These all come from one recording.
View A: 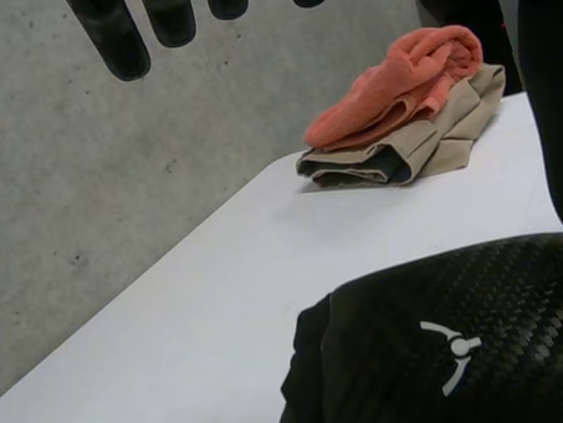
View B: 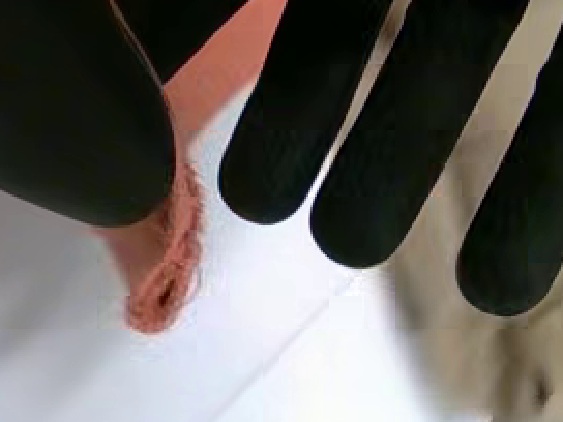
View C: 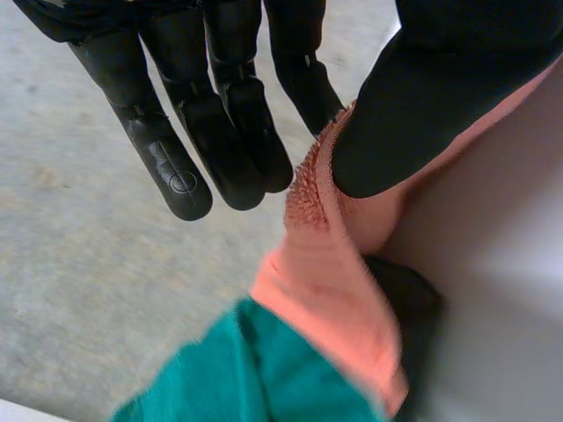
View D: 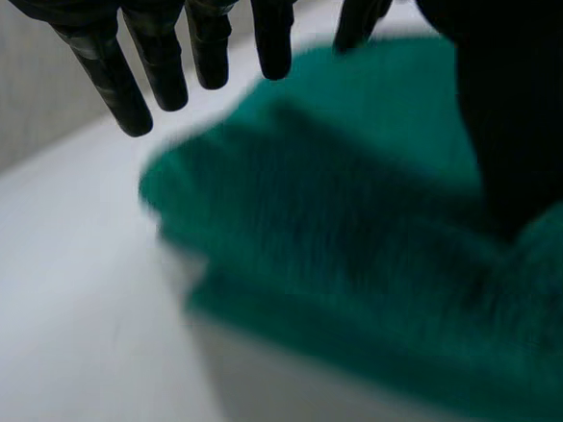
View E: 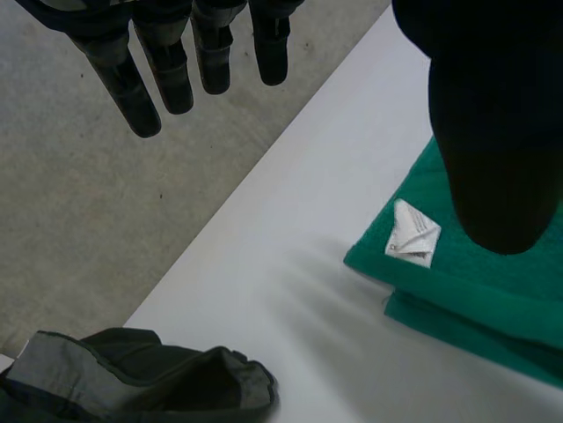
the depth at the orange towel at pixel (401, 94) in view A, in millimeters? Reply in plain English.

Its depth is about 541 millimetres.

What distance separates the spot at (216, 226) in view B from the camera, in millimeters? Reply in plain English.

Maybe 302 millimetres.

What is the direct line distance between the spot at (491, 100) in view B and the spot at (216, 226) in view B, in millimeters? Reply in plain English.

approx 123 millimetres

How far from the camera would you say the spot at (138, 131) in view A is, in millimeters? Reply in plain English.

The spot at (138, 131) in view A sits about 770 millimetres away.

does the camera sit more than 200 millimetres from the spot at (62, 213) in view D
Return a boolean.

True

